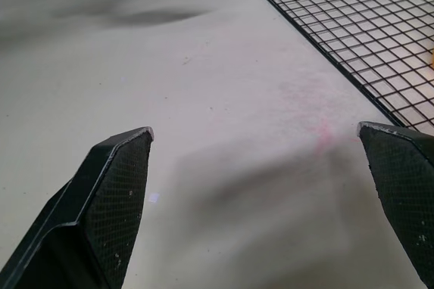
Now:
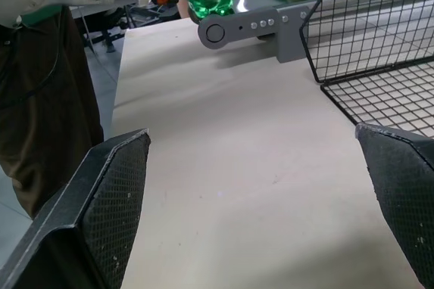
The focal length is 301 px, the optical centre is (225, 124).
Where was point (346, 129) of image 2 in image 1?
[264, 11]
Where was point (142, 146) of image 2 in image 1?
on the gripper
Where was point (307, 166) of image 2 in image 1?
[217, 46]
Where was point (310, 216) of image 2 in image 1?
[216, 92]
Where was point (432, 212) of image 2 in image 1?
on the gripper
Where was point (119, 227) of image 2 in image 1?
on the gripper
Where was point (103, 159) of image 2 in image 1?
on the gripper
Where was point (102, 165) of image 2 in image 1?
on the gripper
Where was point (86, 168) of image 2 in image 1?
on the gripper
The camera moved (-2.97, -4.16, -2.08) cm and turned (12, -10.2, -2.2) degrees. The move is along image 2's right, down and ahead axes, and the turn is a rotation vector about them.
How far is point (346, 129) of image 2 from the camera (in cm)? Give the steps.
In image 1: (264, 11)
Lens distortion: small
Corrected for the turn = (264, 11) rotated by (-12, 10.2, 2.2) degrees = (320, 78)
Parallax in y = 78 - 129 = -51 px
Pixels from centre = 78 - 124 = -46 px
Depth = (focal length * move down - pixels from centre * move ahead) / parallax = (301 * (-4.16) - (-46) * (-2.08)) / (-51) = (-1252.16 - 95.68) / (-51) = -1347.84 / (-51) = 26.4 cm
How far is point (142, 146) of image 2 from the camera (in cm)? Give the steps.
In image 1: it moves with the camera, so can't triangulate
Depth by eye ~ 9.2 cm
